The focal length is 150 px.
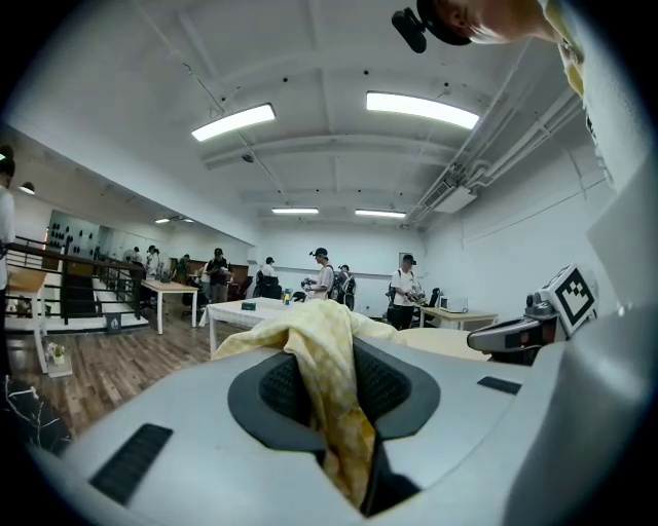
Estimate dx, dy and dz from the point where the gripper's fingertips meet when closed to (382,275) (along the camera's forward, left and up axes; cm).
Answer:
(533.8, -197.5, -47.6)

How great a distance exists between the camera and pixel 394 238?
216.63 inches

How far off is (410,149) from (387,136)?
24.09 inches

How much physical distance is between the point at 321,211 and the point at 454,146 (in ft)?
13.713

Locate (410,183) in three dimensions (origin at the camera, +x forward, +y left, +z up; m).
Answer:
(3.457, -2.105, 2.000)

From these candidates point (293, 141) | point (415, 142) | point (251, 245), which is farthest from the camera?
point (251, 245)

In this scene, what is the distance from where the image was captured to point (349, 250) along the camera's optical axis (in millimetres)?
5620

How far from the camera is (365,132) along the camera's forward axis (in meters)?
2.295

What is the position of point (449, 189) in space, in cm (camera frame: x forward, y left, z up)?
(250.7, -245.9, 145.9)

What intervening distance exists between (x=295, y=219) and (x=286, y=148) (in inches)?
126.85

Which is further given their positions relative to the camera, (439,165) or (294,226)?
(294,226)

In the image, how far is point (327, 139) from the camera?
2.434m

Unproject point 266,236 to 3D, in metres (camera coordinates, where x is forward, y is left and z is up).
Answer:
(5.947, 2.469, 0.988)

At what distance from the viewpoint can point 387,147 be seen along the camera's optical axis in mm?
2511

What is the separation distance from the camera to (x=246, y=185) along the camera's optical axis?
4.015 metres

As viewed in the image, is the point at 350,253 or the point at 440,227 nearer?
the point at 440,227

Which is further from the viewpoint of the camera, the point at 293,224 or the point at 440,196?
the point at 293,224

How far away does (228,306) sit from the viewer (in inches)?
64.99

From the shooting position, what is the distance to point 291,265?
5.743 m

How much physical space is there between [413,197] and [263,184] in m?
4.351

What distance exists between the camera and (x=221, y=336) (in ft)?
7.895

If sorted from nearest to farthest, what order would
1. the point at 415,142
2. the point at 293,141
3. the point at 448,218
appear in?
the point at 415,142, the point at 293,141, the point at 448,218

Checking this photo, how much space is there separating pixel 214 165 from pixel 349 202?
3.882 m

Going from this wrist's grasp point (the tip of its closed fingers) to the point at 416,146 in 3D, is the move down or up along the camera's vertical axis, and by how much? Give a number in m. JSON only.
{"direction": "up", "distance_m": 2.279}

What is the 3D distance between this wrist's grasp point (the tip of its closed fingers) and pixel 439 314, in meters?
2.944

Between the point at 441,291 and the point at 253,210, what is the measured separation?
270.06 inches

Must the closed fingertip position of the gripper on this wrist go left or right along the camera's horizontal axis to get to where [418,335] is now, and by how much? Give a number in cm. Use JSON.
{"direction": "right", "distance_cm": 80.6}
